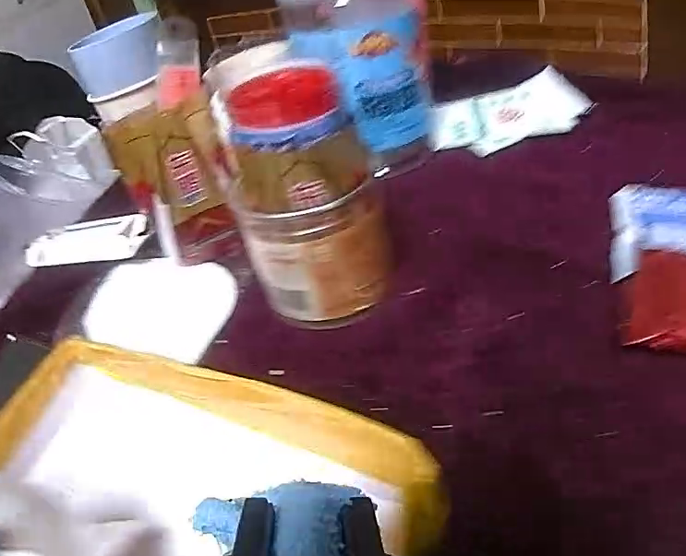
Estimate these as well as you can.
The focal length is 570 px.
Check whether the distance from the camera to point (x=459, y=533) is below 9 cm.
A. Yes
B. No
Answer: B
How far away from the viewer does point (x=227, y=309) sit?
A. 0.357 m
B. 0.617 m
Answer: A
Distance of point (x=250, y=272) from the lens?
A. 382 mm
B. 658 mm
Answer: A
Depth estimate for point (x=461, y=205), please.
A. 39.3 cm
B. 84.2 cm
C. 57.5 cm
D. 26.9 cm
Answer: A
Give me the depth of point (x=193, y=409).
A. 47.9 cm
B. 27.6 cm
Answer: B
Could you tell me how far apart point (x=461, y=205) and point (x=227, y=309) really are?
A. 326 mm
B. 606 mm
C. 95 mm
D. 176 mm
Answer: D
